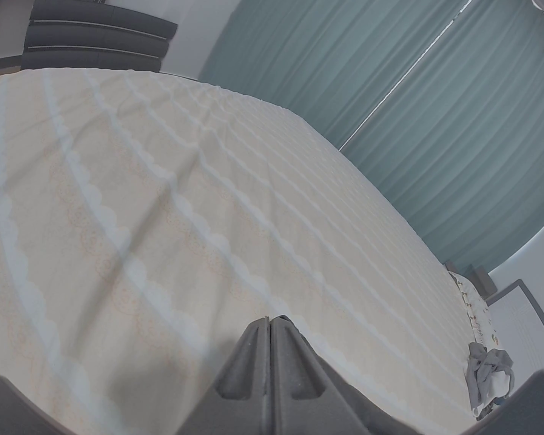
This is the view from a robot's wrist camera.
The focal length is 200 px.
Between the point at (x=365, y=254) and the point at (x=216, y=301), the greater distance from the camera belongs to the point at (x=365, y=254).
Measured point to point, the point at (x=365, y=254) and the point at (x=118, y=256) are 15.3 inches apart.
Seen from the camera, the point at (x=118, y=256) lies at a depth of 4.6 inches.
The distance of the point at (x=213, y=133) from the point at (x=291, y=74) is about 59.6 inches.
